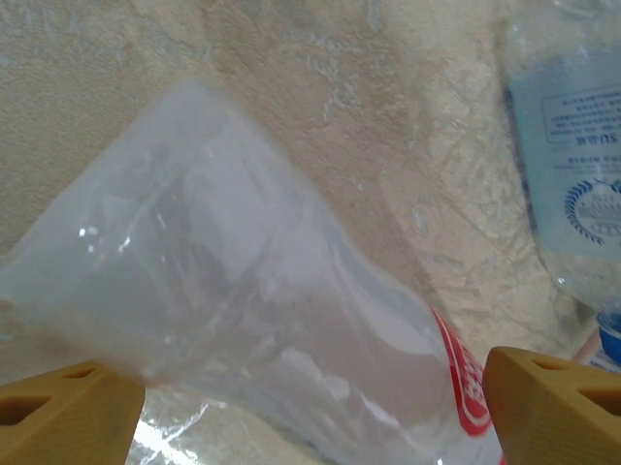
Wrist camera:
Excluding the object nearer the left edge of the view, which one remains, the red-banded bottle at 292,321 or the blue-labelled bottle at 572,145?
the blue-labelled bottle
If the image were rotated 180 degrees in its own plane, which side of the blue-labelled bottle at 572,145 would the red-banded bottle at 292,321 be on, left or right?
right
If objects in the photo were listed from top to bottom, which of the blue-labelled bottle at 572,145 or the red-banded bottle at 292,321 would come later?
the red-banded bottle
